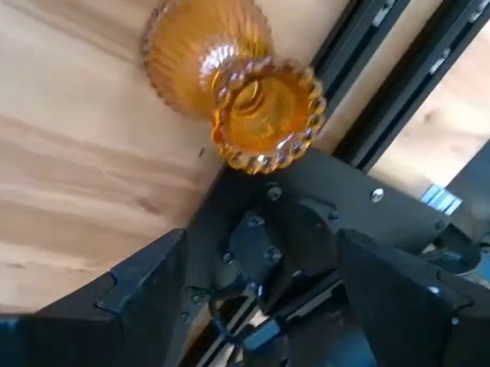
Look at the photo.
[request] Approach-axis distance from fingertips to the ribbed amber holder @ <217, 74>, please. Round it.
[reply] 5 centimetres
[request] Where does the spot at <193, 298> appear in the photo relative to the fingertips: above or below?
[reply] below
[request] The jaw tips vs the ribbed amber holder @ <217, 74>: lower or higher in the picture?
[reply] lower
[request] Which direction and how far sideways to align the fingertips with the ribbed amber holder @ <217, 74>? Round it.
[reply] left by 2 centimetres
